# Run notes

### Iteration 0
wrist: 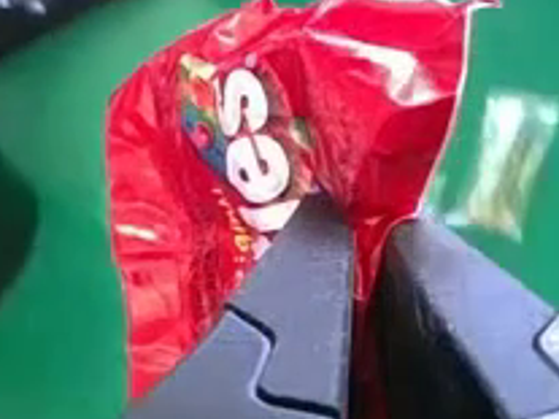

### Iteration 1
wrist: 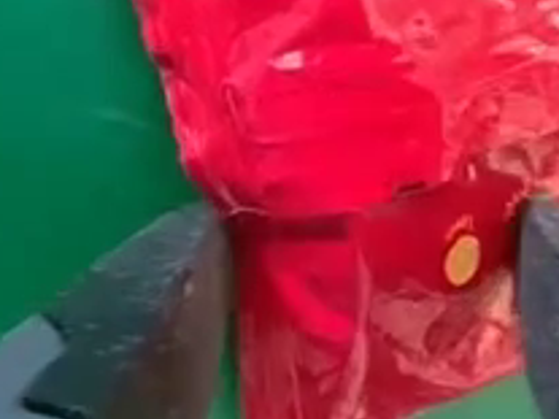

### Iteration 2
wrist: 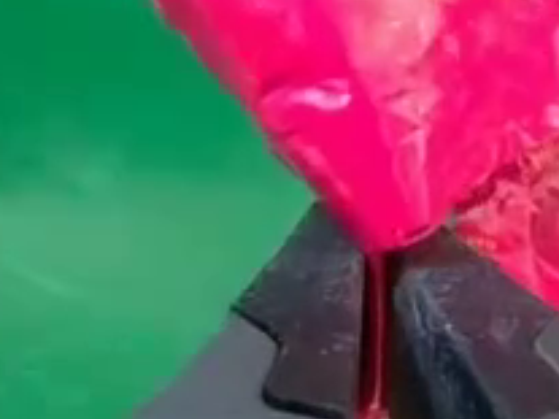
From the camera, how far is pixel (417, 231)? The range from the camera to pixel (417, 231) is 3.5 in.
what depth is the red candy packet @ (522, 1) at The red candy packet @ (522, 1) sits 3.6 in from the camera.
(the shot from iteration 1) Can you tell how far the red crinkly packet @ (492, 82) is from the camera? Looking through the camera, the red crinkly packet @ (492, 82) is about 3.5 in away.
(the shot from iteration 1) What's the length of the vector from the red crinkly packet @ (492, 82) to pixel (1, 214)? Taking depth into account, the red crinkly packet @ (492, 82) and pixel (1, 214) are 2.0 in apart.
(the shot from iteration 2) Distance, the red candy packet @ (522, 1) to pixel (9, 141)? The direct distance between the red candy packet @ (522, 1) and pixel (9, 141) works out to 5.0 in.
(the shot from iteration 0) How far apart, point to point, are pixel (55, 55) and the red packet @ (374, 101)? In the real scene, pixel (55, 55) and the red packet @ (374, 101) are separated by 20.4 in, point to point.
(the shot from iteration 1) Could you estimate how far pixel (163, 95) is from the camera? The z-distance from the camera to pixel (163, 95) is 3.6 in.
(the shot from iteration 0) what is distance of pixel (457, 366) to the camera The distance between the lens and pixel (457, 366) is 2.8 in.
